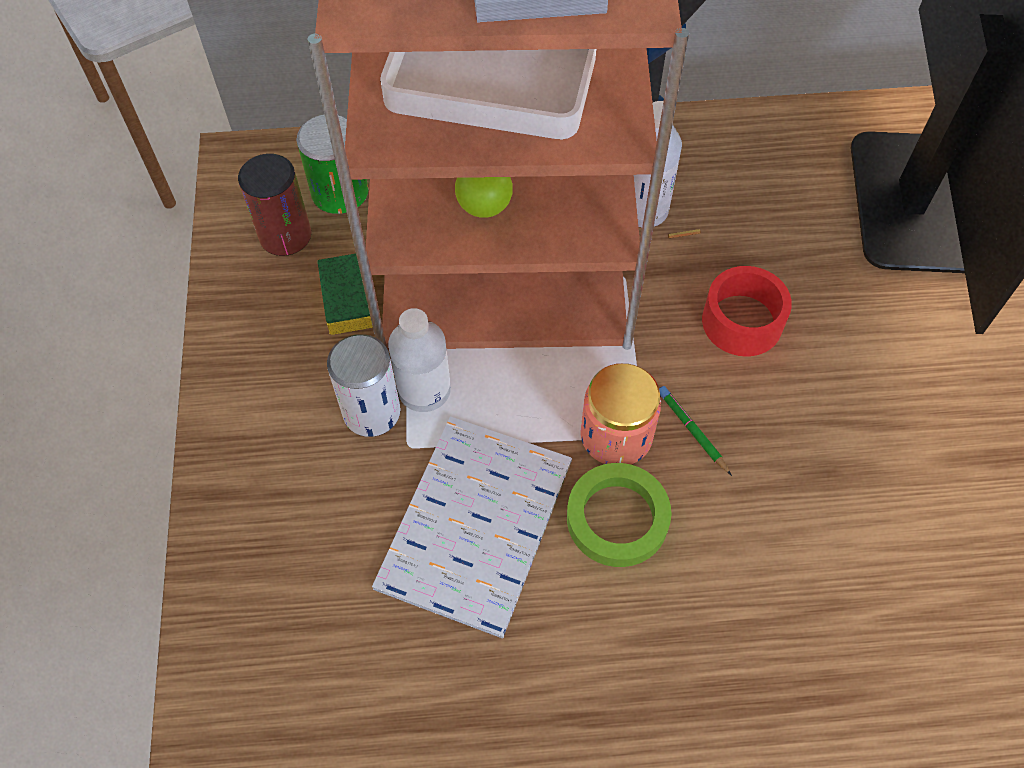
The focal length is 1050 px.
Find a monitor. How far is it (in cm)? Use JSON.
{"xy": [961, 148], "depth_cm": 122.1}
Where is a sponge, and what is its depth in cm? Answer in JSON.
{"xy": [343, 294], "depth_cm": 124.9}
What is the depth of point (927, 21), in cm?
136.0
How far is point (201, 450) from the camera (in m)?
1.19
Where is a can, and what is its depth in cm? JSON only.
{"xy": [364, 384], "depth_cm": 108.8}
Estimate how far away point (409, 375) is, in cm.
113.4
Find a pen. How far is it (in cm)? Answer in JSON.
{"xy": [693, 428], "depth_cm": 118.5}
